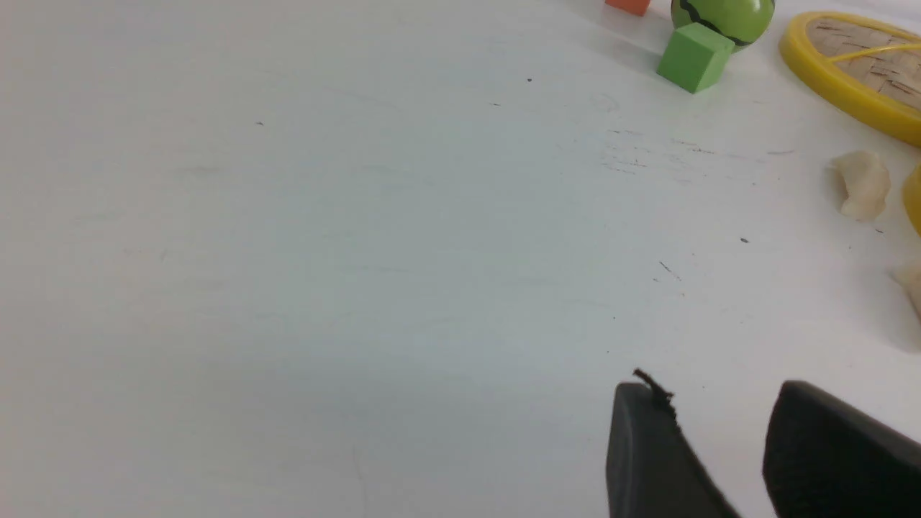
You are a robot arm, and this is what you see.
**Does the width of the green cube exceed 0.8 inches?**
yes

